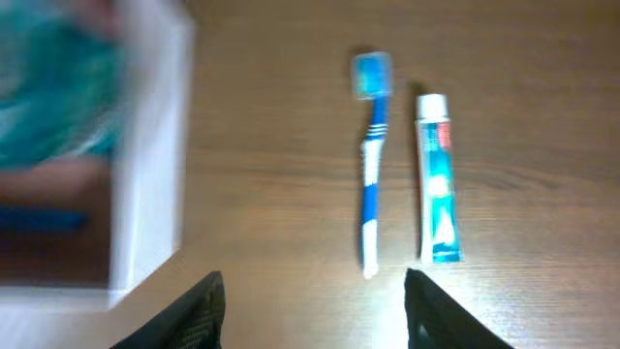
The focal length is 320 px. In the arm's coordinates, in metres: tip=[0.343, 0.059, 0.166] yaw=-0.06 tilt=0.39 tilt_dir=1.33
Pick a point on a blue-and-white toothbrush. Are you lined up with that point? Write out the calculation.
Blue-and-white toothbrush: pixel (370, 165)
Going straight down, the gripper lands at: (292, 205)
Error right in the image: about 0.064 m
Error up in the image: about 0.035 m
Image right, in the arm's axes = (cos(yaw), sin(yaw)) = (cos(-0.06), sin(-0.06)) = (0.998, -0.060)
Image up, in the arm's axes = (-sin(yaw), cos(yaw)) = (0.060, 0.998)
Move = error right * image right + error up * image up = 0.064 * (0.998, -0.060) + 0.035 * (0.060, 0.998) = (0.066, 0.031) m
New position = tip + move = (0.343, 0.059) + (0.066, 0.031) = (0.409, 0.090) m
Distance to move = sqrt(0.066^2 + 0.031^2) = 0.073 m
Lined up (within 0.02 m)? 0.073 >= 0.02, so no
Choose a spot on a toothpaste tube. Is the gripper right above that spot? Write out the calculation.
Toothpaste tube: pixel (438, 179)
Going straight down, the gripper lands at: (292, 205)
Error right in the image: about 0.120 m
Error up in the image: about 0.023 m
Image right, in the arm's axes = (cos(yaw), sin(yaw)) = (cos(-0.06), sin(-0.06)) = (0.998, -0.060)
Image up, in the arm's axes = (-sin(yaw), cos(yaw)) = (0.060, 0.998)
Move = error right * image right + error up * image up = 0.120 * (0.998, -0.060) + 0.023 * (0.060, 0.998) = (0.121, 0.016) m
New position = tip + move = (0.343, 0.059) + (0.121, 0.016) = (0.464, 0.075) m
Distance to move = sqrt(0.121^2 + 0.016^2) = 0.122 m
Lined up (within 0.02 m)? 0.122 >= 0.02, so no
